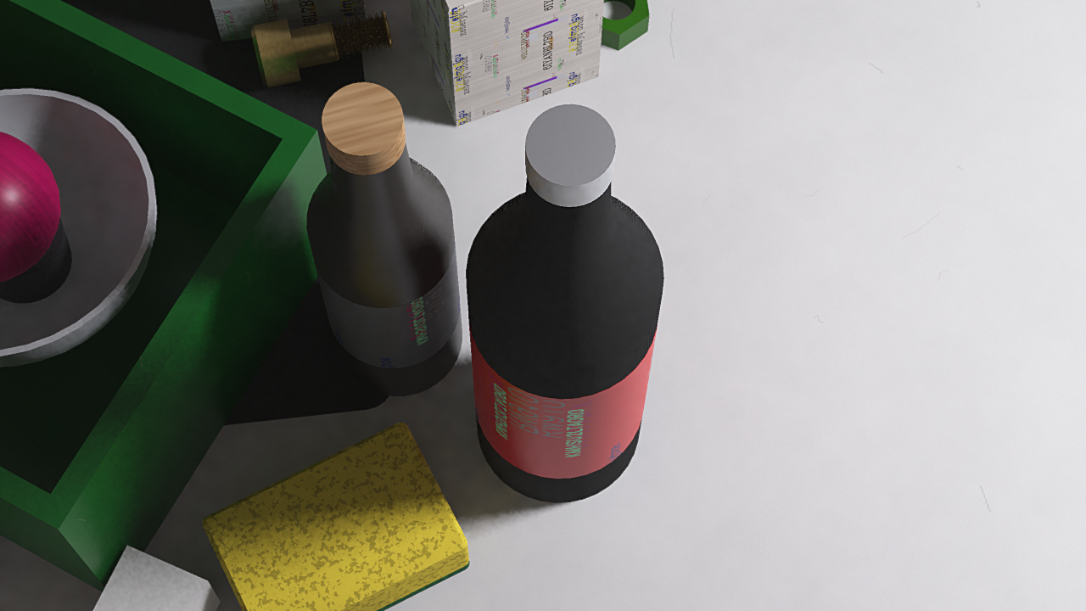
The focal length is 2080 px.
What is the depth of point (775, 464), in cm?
96.3
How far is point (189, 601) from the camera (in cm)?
89.8
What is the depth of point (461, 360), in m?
0.98
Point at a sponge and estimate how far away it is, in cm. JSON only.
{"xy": [342, 532], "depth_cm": 90.8}
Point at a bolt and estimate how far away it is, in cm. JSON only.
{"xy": [313, 45], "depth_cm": 101.0}
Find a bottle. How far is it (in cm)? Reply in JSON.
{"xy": [562, 316], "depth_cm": 76.2}
